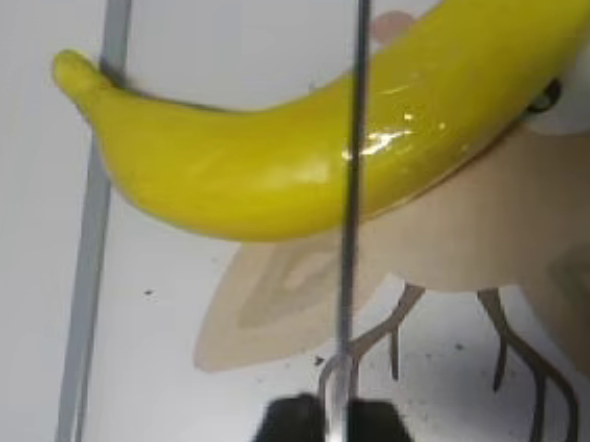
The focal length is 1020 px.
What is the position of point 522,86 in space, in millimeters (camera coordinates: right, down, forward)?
(55, -33, 248)

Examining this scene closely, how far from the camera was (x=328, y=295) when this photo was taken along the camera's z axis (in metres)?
0.278

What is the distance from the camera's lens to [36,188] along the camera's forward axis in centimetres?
30.8

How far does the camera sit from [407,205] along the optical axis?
0.276 metres

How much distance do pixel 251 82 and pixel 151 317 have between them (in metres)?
0.073

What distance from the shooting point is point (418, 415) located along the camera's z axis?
27.0 centimetres

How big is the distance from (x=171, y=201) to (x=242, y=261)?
32 millimetres

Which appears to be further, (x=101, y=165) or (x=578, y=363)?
(x=101, y=165)

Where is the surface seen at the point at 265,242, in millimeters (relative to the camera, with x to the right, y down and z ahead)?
(-8, 6, 284)

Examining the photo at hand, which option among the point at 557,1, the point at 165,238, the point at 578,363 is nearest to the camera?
the point at 557,1

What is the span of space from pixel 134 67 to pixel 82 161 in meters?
0.032

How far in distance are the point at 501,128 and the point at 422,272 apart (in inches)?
1.74

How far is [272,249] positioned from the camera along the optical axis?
0.931ft

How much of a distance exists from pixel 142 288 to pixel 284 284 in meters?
0.042

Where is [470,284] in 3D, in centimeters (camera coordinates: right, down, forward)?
(4.6, 1.7, 27.0)

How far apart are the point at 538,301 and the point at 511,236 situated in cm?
1.8

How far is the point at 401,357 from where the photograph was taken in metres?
0.272

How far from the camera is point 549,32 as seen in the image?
0.242 metres

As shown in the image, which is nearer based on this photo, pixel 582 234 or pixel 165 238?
pixel 582 234

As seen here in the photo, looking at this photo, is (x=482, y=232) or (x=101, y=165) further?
(x=101, y=165)

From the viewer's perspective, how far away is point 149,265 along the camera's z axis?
11.52 inches

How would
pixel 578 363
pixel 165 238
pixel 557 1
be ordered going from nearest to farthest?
pixel 557 1 → pixel 578 363 → pixel 165 238

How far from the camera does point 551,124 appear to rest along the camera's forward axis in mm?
269
